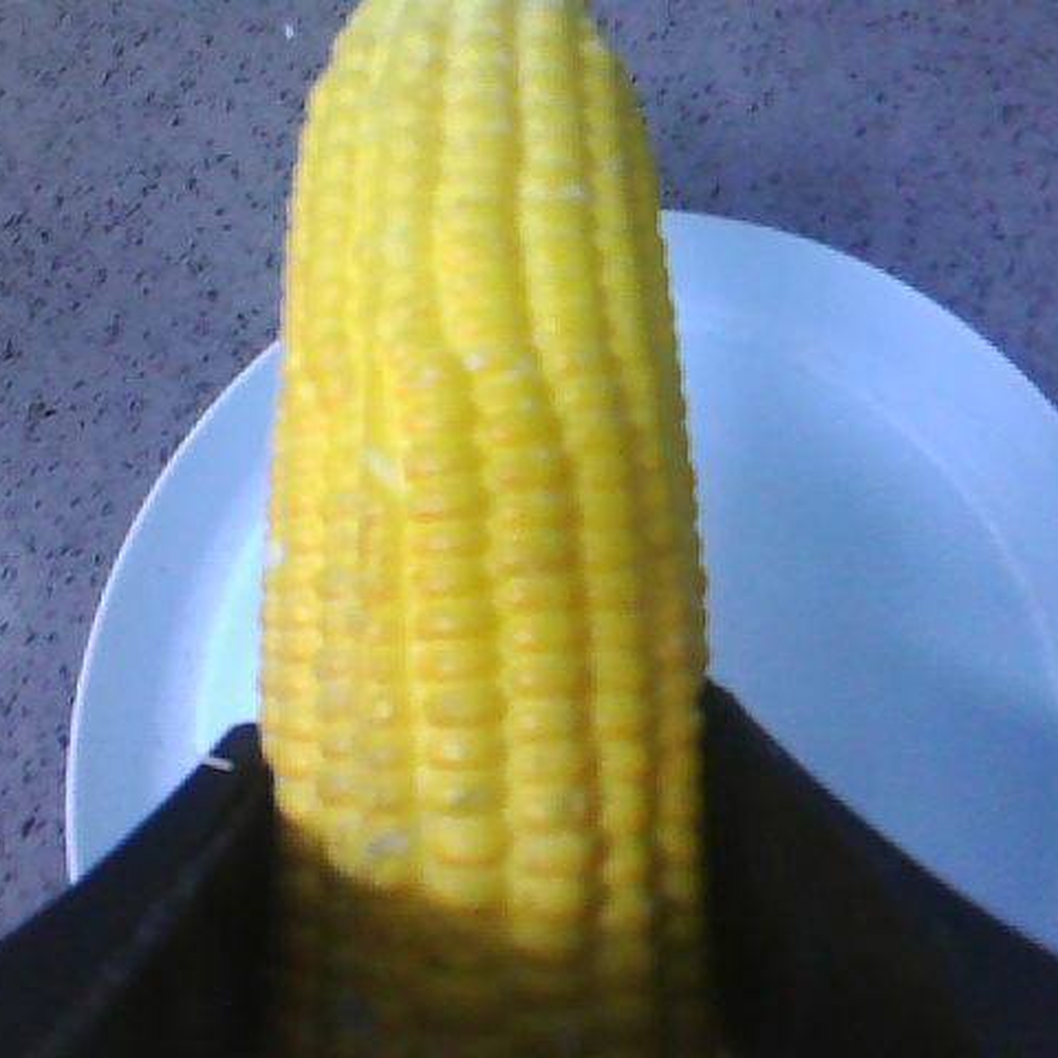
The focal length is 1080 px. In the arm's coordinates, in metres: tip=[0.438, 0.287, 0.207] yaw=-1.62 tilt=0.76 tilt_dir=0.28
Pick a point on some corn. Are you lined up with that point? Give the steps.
Corn: at (479, 508)
Where the gripper would land if lowered vertically: (499, 801)
Error right in the image: about 0.009 m
Error up in the image: about 0.021 m
Image right, in the arm's axes = (cos(yaw), sin(yaw)) = (cos(-1.62), sin(-1.62)) = (-0.049, -0.999)
Image up, in the arm's axes = (-sin(yaw), cos(yaw)) = (0.999, -0.049)
Move = error right * image right + error up * image up = 0.009 * (-0.049, -0.999) + 0.021 * (0.999, -0.049) = (0.021, -0.010) m
Goal = tip + move = (0.438, 0.287) + (0.021, -0.010) = (0.459, 0.277) m
Distance to move = sqrt(0.021^2 + (-0.010)^2) = 0.023 m
Lined up (within 0.02 m)? 0.023 >= 0.02, so no
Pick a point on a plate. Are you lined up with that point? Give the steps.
Plate: at (920, 598)
Where the gripper would land if lowered vertically: (499, 801)
Error right in the image: about 0.050 m
Error up in the image: about 0.038 m
Image right, in the arm's axes = (cos(yaw), sin(yaw)) = (cos(-1.62), sin(-1.62)) = (-0.049, -0.999)
Image up, in the arm's axes = (-sin(yaw), cos(yaw)) = (0.999, -0.049)
Move = error right * image right + error up * image up = 0.050 * (-0.049, -0.999) + 0.038 * (0.999, -0.049) = (0.036, -0.052) m
Goal = tip + move = (0.438, 0.287) + (0.036, -0.052) = (0.474, 0.235) m
Distance to move = sqrt(0.036^2 + (-0.052)^2) = 0.063 m
Lined up (within 0.02 m)? 0.063 >= 0.02, so no
